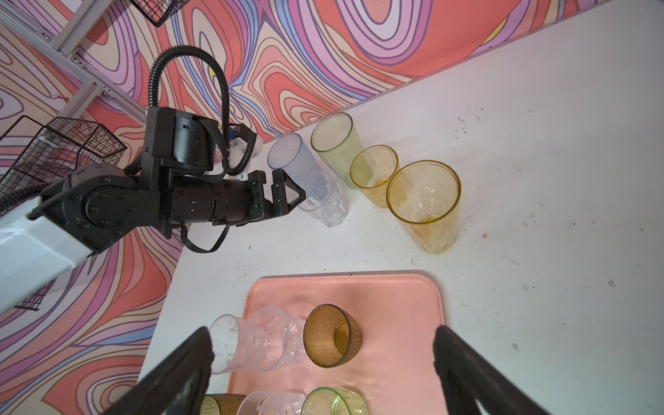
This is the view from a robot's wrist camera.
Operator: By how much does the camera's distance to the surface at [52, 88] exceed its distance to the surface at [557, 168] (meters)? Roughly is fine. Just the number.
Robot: 0.24
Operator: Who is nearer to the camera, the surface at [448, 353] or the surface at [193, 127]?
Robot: surface at [448, 353]
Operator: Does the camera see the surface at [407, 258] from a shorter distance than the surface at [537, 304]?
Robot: no
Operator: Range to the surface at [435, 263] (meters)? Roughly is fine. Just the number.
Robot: 0.36
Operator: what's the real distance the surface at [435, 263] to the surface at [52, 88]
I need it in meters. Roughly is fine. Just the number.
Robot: 0.95
